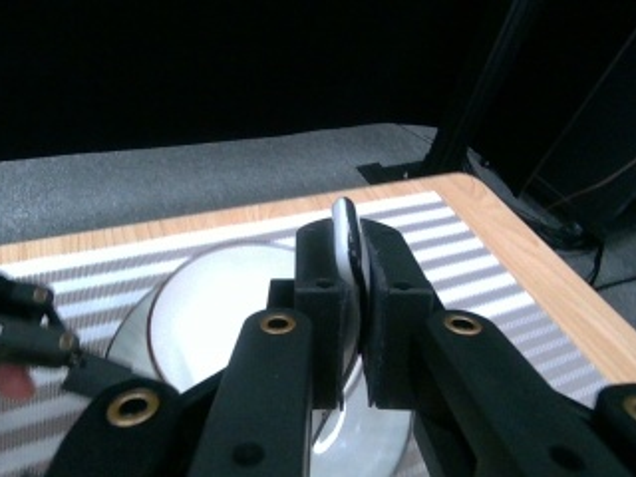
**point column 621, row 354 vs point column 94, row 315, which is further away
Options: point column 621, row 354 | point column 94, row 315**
point column 621, row 354

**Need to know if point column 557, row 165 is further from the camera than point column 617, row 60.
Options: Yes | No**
Yes

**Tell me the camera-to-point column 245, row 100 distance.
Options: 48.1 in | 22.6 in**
48.1 in

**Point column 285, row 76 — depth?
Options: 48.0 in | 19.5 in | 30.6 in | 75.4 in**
48.0 in

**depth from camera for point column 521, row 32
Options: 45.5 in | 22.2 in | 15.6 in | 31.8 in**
45.5 in

